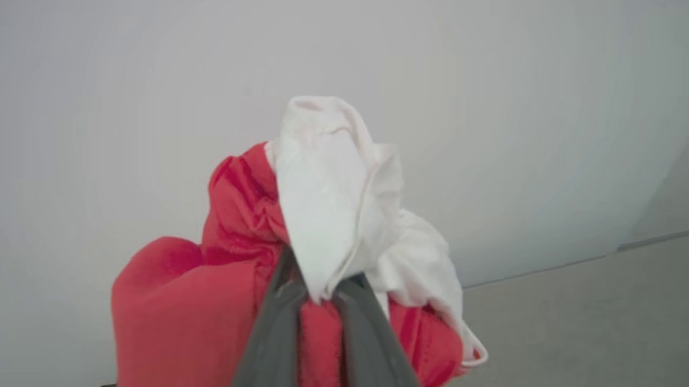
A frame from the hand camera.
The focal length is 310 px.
> distance from camera to the spot at pixel 162,62? A rough figure will do.
roughly 347 mm
> distance from camera to the spot at pixel 411,54? A rough figure will do.
roughly 377 mm
> distance from camera to the spot at pixel 77,18? A rough figure will do.
roughly 307 mm
